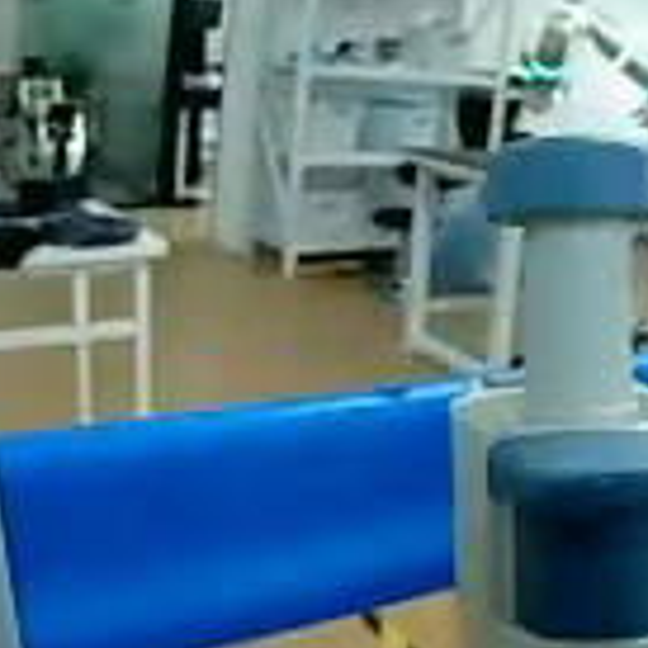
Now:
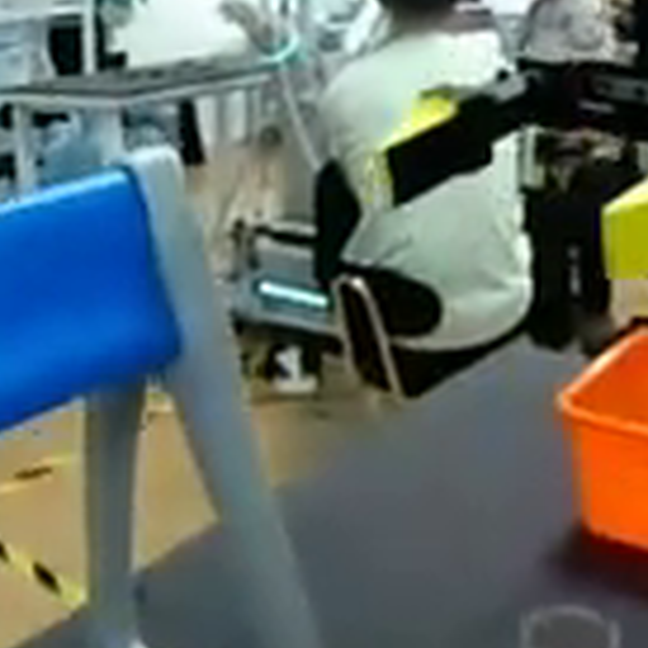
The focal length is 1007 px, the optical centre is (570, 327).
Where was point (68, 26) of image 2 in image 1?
[479, 97]
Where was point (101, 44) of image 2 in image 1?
[510, 122]
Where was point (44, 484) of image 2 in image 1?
hidden
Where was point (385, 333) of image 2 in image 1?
out of view
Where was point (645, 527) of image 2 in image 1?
out of view
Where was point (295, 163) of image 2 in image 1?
out of view
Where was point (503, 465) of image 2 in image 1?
out of view
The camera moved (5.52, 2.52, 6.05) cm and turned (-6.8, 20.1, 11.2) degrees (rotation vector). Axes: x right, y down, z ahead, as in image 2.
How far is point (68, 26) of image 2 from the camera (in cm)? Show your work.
Same point in image 1: (479, 97)
Lens distortion: too large to triangulate
Depth ≈ 452.6 cm
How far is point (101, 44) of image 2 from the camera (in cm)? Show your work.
Same point in image 1: (510, 122)
Lens distortion: too large to triangulate
Depth ≈ 462.1 cm
